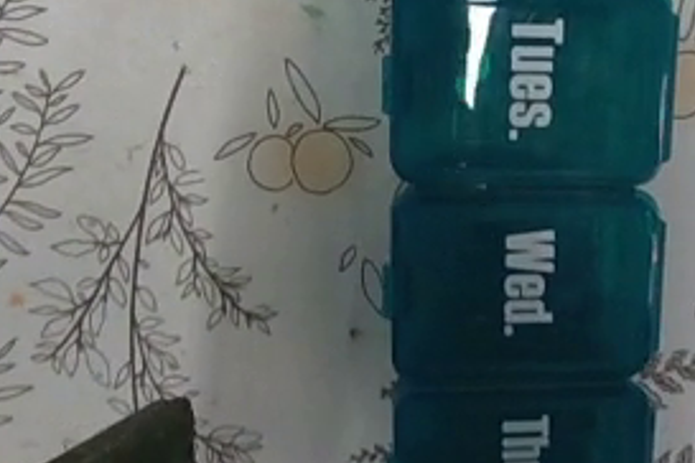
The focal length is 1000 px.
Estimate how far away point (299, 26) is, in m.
0.153
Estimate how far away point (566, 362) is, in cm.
14.6
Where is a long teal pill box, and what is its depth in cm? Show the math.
Position in the image: (520, 77)
Endpoints: (385, 77), (673, 77)
Apparent span = 673 − 385 = 288 px
True span ≈ 4.0 cm
Distance from the camera = focal length × true span ÷ apparent span = 1000 × 4.0 ÷ 288 = 13.9 cm
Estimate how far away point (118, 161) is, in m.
0.155
